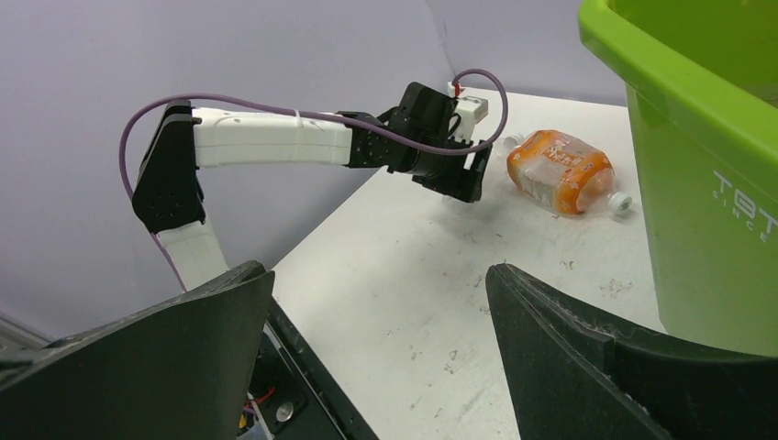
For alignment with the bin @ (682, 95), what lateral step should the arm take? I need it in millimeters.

It comes to 131 mm right.

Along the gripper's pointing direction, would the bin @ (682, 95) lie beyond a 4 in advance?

no

